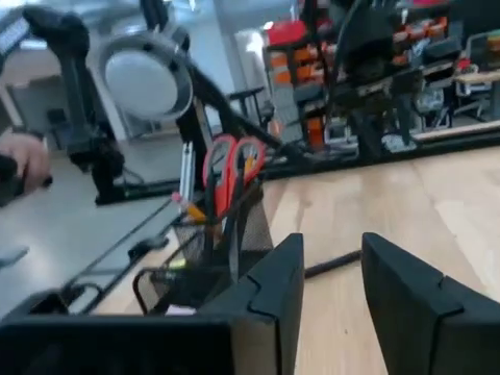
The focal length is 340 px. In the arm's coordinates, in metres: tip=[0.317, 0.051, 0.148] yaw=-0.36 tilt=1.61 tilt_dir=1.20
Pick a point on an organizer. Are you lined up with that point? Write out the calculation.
Organizer: at (198, 275)
Spot straight below the gripper: below the image
Error right in the image ≈ -0.131 m
Error up in the image ≈ 0.187 m
Image right, in the arm's axes = (cos(yaw), sin(yaw)) = (cos(-0.36), sin(-0.36)) = (0.936, -0.352)
Image up, in the arm's axes = (-sin(yaw), cos(yaw)) = (0.352, 0.936)
Move = error right * image right + error up * image up = -0.131 * (0.936, -0.352) + 0.187 * (0.352, 0.936) = (-0.057, 0.221) m
New position = tip + move = (0.317, 0.051) + (-0.057, 0.221) = (0.260, 0.272) m
Distance to move = sqrt((-0.057)^2 + 0.221^2) = 0.228 m
Lined up (within 0.02 m)? 0.228 >= 0.02, so no
